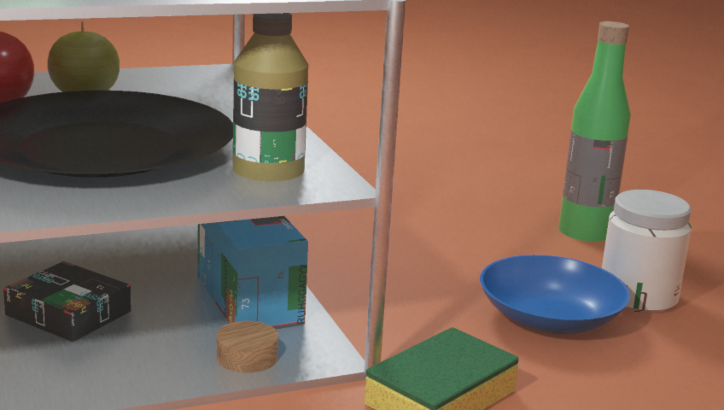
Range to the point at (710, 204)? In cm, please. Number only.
133.7
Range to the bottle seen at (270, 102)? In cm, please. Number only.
85.0
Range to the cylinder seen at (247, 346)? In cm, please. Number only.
89.5
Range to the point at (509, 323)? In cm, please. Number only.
101.9
